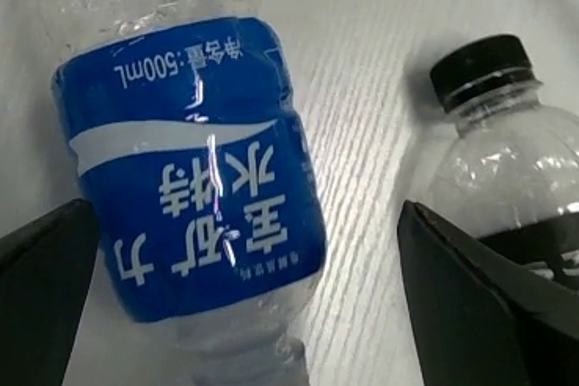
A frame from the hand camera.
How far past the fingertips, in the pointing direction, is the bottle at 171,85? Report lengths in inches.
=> I'd say 0.9 in.
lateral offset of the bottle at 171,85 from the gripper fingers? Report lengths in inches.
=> About 0.7 in to the left, I think.
